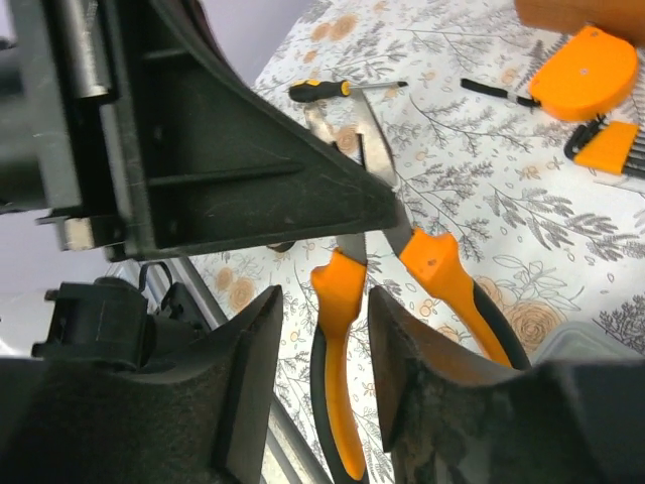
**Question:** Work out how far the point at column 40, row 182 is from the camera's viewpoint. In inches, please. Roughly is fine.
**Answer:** It's about 5 in away.

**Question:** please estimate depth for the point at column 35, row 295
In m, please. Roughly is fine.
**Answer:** 0.33 m from the camera.

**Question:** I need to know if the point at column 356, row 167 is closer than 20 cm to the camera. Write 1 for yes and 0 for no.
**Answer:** 1

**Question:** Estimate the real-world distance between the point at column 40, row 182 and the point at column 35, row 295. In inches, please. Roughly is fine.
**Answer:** Around 10 in.

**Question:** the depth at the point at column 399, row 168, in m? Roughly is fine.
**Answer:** It's 0.36 m away.

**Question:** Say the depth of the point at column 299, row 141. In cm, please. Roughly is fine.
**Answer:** Looks like 13 cm.

